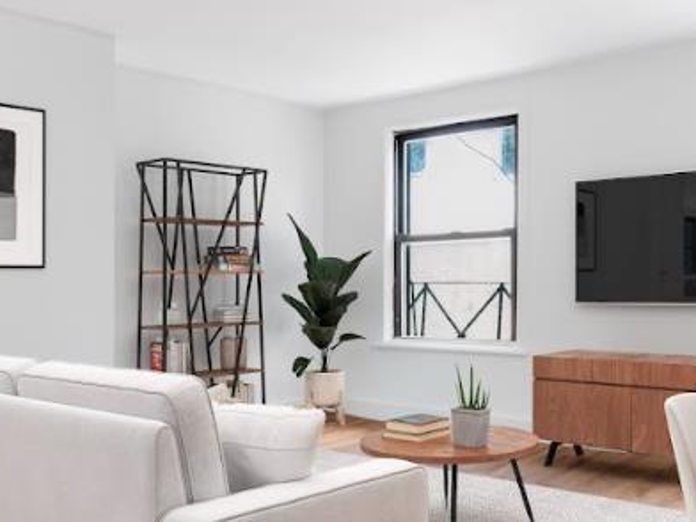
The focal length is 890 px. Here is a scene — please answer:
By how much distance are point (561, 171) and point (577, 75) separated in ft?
1.96

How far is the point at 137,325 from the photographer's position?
18.3 feet

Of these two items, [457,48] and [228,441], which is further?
[457,48]

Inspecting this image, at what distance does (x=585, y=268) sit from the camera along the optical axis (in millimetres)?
5667

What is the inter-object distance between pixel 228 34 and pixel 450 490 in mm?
2844

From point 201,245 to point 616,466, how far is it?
9.62 ft

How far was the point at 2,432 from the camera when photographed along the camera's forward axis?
214cm

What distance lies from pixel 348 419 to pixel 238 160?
2.11 meters

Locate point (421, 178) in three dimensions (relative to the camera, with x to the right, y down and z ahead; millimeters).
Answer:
(518, -609, 6790)

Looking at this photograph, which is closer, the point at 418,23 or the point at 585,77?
the point at 418,23

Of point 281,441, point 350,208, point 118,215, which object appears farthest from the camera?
point 350,208

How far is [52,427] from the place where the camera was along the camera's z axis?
6.58 feet

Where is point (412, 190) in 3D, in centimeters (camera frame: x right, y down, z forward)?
(46, -52, 683)

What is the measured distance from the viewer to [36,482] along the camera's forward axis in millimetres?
2039

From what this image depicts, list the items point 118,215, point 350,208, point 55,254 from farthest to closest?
1. point 350,208
2. point 118,215
3. point 55,254

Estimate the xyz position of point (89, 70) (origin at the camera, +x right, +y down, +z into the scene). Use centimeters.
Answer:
(-143, -104, 478)

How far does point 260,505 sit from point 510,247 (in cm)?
473

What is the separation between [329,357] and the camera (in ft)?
22.6

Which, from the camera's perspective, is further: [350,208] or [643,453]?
[350,208]

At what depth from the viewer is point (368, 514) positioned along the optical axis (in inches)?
80.5

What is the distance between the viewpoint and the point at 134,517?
70.7 inches

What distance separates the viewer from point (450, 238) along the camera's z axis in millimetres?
6612

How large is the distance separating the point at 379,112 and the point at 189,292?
210 cm
